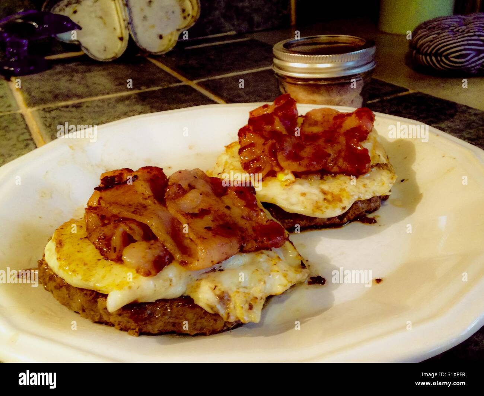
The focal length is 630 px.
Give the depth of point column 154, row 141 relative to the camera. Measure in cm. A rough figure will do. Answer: The depth is 39cm.
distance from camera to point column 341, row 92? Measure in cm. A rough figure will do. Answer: It's 43cm away.
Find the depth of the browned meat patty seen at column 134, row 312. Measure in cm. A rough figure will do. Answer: About 26cm from the camera.
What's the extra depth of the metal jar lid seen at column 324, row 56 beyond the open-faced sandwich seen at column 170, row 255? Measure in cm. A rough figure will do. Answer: The metal jar lid seen at column 324, row 56 is farther by 14cm.
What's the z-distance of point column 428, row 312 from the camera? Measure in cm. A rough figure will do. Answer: Somewhere near 24cm.
